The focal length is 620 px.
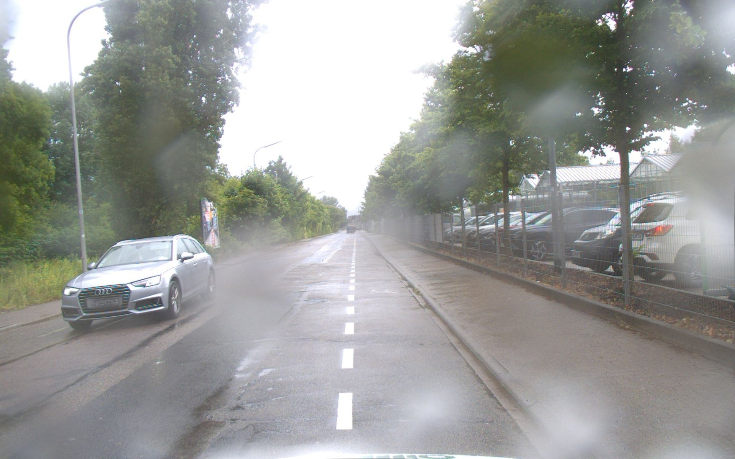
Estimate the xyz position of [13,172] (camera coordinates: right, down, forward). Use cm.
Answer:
(-3007, -423, 5158)

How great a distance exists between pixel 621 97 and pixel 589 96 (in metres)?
0.50

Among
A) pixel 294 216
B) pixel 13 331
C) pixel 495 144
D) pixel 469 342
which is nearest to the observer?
pixel 469 342

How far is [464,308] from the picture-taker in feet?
34.2

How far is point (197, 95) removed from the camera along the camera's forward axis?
3612 cm

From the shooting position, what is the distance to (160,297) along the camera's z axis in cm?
1088

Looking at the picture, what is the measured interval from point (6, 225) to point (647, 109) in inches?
2079

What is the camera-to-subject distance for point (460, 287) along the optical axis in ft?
43.9

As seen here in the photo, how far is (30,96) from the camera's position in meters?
63.1

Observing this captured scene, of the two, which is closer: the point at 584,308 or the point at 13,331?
the point at 584,308

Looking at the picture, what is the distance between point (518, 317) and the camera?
9149 mm

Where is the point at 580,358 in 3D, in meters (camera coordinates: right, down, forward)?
(2.12, 1.30, 6.34)

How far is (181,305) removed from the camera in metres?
11.2

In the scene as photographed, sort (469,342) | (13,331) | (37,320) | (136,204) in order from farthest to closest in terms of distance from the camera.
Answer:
(136,204) → (37,320) → (13,331) → (469,342)

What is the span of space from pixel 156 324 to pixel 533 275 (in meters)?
7.51

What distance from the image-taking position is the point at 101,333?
10.1m

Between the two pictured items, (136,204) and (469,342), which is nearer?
(469,342)

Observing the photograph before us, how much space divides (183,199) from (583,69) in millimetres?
28958

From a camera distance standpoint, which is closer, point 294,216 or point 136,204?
point 136,204

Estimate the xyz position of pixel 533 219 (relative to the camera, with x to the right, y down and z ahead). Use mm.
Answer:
(3272, -115, 12659)

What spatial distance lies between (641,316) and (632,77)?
156 inches

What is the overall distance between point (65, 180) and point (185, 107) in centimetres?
5108

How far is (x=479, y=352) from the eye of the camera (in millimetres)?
7123
